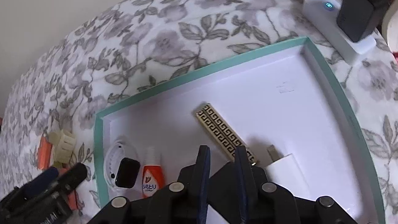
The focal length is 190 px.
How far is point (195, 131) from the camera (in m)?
0.21
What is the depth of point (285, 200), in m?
0.07
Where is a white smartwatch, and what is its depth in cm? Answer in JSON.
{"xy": [121, 163], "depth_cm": 18.0}
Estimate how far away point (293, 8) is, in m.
0.25
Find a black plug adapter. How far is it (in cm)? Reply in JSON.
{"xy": [225, 177], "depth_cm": 15.3}
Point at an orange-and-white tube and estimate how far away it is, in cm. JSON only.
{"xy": [151, 177], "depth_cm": 18.0}
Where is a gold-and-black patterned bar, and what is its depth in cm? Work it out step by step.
Position in the image: (224, 132)
Endpoints: (218, 144), (234, 131)
Span in pixels = sqrt((234 - 218)^2 + (144 - 131)^2) = 21 px
Physical span ≈ 2.0 cm
Depth = focal length * physical span / span in pixels = 190 * 2.0 / 21 = 18.1 cm
